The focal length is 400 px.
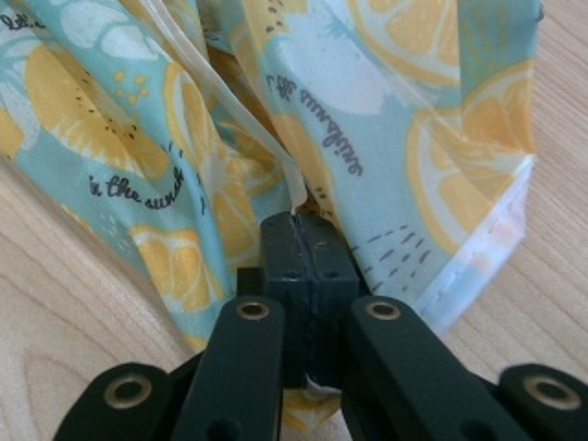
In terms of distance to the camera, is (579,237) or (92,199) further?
(579,237)

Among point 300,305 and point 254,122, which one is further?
point 254,122

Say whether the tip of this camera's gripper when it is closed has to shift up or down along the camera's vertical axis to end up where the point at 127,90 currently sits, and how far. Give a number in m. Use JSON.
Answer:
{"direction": "up", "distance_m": 0.042}

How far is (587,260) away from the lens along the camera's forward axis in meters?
0.129

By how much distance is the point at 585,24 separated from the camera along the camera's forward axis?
0.171 meters

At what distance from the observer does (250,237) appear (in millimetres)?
99

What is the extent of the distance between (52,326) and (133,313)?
0.021m

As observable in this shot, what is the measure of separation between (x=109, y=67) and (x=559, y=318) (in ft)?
0.480

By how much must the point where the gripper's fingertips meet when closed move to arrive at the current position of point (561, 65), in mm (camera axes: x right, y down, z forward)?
(102, -65, 48)

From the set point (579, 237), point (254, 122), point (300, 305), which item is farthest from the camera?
point (579, 237)

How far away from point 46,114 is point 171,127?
3.2 cm

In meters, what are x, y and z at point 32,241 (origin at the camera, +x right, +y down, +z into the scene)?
(-0.074, 0.006, 0.107)

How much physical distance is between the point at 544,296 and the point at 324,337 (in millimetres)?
80

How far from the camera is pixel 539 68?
6.23 inches

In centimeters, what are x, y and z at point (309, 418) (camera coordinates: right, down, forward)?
(0.3, 4.1, 8.2)

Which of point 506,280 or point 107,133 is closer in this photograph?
point 107,133

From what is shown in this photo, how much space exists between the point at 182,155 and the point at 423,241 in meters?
0.056

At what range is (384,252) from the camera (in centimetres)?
8.8

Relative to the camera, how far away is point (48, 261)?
0.105 meters

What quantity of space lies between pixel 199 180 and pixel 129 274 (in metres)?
0.033

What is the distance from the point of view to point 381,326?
0.217ft

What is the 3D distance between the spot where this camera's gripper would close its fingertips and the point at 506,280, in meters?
0.065

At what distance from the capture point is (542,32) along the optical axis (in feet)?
0.546

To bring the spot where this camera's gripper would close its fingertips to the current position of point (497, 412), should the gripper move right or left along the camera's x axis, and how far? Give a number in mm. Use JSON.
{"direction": "right", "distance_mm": 25}

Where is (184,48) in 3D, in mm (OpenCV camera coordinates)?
(-34, -53, 119)

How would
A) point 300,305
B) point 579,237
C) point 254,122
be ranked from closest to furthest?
point 300,305, point 254,122, point 579,237

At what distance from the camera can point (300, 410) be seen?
8.2 centimetres
